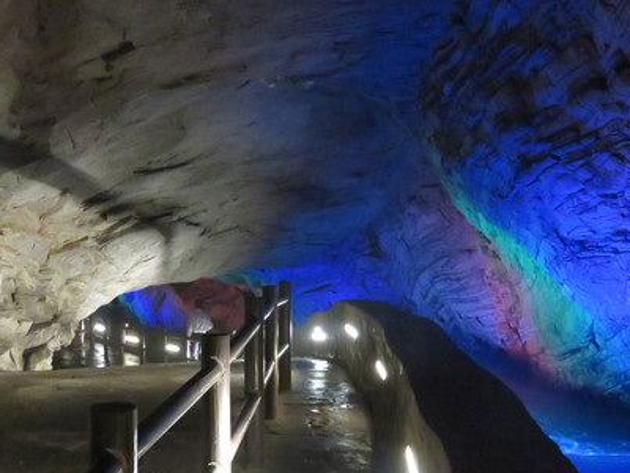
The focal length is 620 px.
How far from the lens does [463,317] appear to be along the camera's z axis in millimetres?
13168

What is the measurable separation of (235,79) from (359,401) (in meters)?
3.54

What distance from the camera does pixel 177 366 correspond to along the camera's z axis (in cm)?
776

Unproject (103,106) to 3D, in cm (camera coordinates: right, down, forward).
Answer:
(-197, -119, 578)

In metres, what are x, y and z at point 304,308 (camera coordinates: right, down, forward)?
(-0.30, 2.00, 16.91)

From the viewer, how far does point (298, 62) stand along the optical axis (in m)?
6.63

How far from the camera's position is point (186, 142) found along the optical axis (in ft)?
24.5

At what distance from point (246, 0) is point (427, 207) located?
7105 mm

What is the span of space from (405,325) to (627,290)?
4244mm

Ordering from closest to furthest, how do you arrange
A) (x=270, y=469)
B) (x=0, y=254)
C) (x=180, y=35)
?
(x=270, y=469)
(x=180, y=35)
(x=0, y=254)

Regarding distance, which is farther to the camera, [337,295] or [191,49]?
[337,295]

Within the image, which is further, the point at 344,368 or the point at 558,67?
the point at 344,368

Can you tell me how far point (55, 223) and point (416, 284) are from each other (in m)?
8.03

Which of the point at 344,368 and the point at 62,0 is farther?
the point at 344,368

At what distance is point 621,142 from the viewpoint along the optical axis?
631 cm

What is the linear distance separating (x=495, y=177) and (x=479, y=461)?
6.21 m

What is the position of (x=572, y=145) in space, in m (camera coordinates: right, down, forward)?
(2.72, -0.94, 6.83)

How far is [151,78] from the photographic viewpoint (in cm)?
579

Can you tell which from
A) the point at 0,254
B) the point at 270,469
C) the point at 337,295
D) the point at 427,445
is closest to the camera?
the point at 427,445

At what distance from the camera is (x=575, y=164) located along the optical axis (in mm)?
7013

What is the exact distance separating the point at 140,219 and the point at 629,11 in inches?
256

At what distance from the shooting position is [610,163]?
21.8 feet

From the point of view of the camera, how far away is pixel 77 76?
519 centimetres
